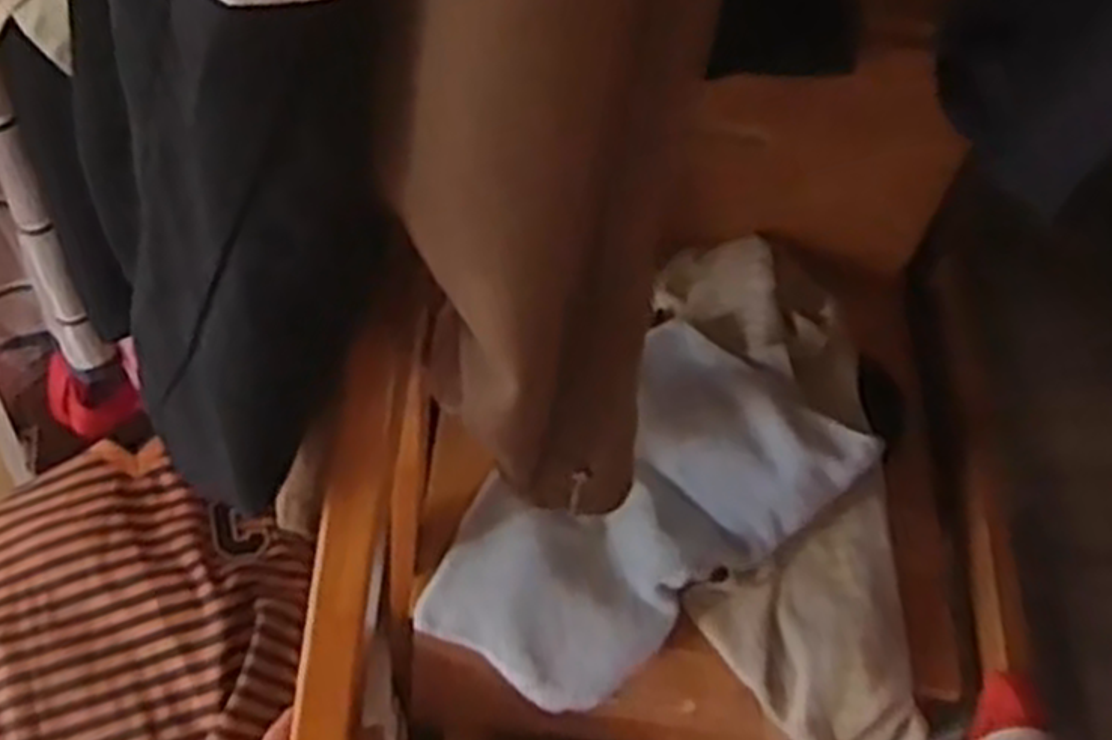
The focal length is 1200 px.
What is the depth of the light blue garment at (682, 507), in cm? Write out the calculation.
Opposite edges: (482, 654), (788, 377)
Real size: about 30.7 cm
Size in pixels = sqrt((788 - 482)^2 + (654 - 377)^2) = 413 px
Depth = focal length * real size / size in pixels = 1200 * 30.7 / 413 = 89.2 cm
